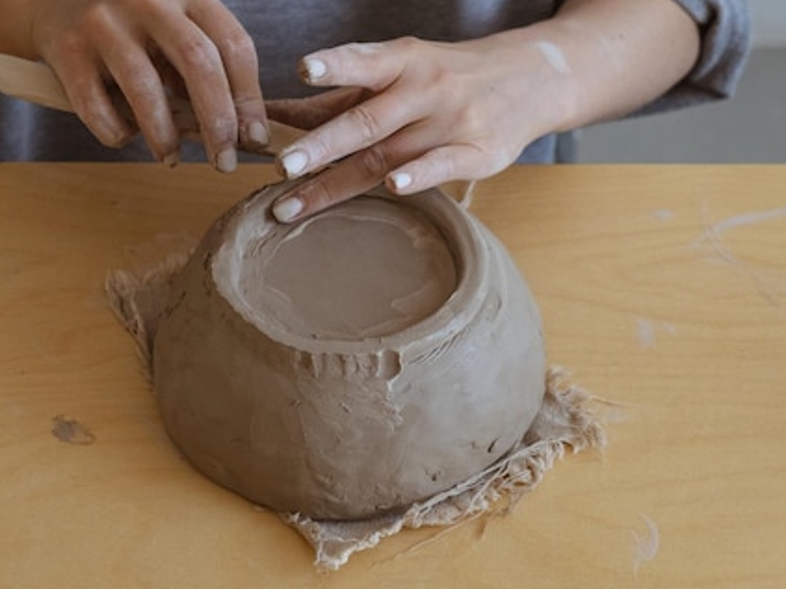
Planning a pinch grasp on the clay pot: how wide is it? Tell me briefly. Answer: The breadth of the clay pot is about 20.5 centimetres.
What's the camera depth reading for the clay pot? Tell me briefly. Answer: In this image, the depth of the clay pot is roughly 98.1 centimetres.
